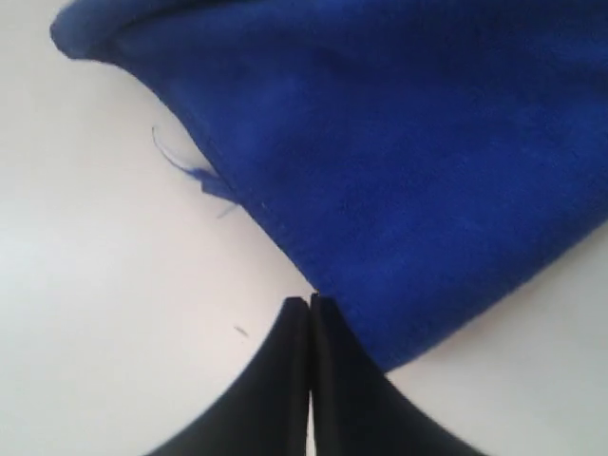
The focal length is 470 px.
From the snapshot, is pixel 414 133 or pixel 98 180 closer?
pixel 414 133

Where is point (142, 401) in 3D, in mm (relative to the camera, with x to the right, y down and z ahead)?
(-66, 81, 197)

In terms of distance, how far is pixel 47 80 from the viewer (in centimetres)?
21.8

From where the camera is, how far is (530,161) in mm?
158

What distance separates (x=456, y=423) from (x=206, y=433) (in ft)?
0.43

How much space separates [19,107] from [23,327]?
0.331 feet

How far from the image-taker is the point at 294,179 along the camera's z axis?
17.1 centimetres

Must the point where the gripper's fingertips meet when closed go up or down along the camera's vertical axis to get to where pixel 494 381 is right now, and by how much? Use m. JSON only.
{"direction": "down", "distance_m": 0.030}

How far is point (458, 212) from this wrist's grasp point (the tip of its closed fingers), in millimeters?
71

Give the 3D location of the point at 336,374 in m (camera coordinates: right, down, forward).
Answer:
(0.006, 0.029, 0.080)

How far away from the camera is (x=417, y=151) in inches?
6.56

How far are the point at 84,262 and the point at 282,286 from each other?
0.298ft

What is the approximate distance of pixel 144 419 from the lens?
0.20m

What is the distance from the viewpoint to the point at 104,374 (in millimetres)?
201

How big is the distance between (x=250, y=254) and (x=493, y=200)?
3.70 inches

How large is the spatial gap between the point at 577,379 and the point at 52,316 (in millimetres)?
209

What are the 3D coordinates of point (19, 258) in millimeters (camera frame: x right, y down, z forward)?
(-128, 23, 215)

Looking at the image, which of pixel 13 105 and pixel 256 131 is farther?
pixel 13 105

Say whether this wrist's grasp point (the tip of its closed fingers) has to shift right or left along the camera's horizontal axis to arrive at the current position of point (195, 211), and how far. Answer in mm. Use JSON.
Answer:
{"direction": "left", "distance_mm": 47}

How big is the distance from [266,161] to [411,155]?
5.3 centimetres

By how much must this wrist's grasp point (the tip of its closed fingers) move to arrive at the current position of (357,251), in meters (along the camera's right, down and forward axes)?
(0.018, -0.016, 0.043)

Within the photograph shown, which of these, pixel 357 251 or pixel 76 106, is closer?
pixel 357 251

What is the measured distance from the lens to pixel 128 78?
0.21 meters

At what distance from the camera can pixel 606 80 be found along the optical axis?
0.503ft

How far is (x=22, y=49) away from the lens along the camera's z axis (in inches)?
8.75
